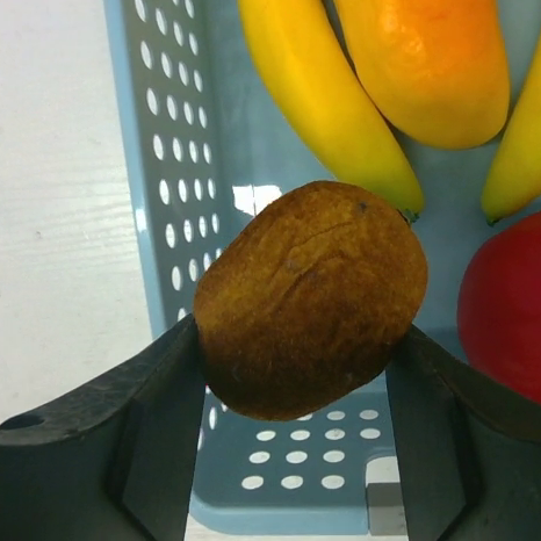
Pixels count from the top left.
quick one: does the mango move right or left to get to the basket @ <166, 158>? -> left
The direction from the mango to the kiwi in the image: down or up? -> down
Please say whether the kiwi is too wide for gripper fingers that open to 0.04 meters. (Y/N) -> Y
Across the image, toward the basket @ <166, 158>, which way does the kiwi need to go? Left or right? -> left
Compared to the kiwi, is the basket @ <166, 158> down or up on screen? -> up
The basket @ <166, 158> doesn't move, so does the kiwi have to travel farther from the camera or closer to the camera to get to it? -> farther
